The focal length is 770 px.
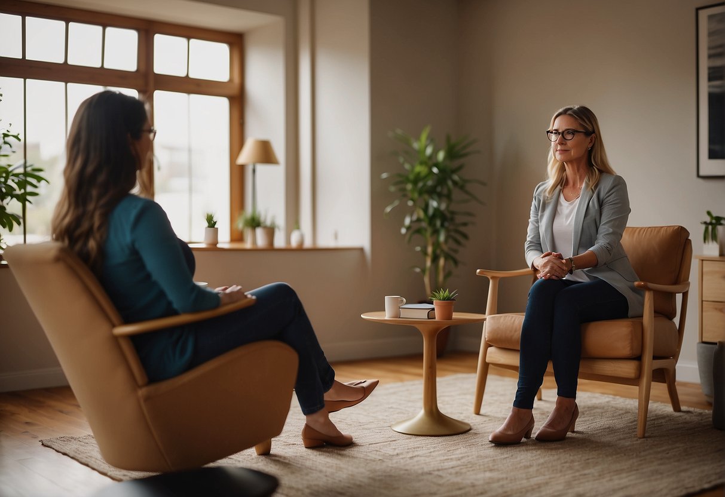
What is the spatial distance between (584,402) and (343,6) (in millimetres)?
3251

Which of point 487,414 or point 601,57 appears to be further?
point 601,57

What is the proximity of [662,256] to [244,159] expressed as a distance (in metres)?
2.97

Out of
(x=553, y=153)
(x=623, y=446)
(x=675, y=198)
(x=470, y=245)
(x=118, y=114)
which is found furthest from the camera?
(x=470, y=245)

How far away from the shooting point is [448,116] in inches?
225

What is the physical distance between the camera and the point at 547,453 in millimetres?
2652

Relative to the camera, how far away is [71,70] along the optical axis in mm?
5094

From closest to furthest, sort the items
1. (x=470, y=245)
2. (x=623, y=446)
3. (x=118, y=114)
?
(x=118, y=114) → (x=623, y=446) → (x=470, y=245)

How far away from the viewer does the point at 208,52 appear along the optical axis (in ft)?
19.1

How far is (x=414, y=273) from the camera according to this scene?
219 inches

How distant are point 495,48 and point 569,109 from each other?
8.16 feet

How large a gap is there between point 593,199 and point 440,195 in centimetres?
219

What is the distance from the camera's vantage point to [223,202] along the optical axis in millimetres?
5910

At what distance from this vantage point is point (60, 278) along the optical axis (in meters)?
1.96

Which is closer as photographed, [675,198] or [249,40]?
[675,198]

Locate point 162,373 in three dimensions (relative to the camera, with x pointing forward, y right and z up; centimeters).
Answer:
(206, -54, -33)

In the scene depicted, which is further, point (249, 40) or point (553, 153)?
point (249, 40)

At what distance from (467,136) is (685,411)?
2589 mm

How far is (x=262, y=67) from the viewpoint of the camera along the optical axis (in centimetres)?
580

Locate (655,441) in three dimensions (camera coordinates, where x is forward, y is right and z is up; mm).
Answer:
(2826, 1075, -710)

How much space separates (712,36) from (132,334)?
3.67 metres

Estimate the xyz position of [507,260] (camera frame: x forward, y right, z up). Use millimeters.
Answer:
(5441, 1027, -82)

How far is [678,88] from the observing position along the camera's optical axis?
443cm
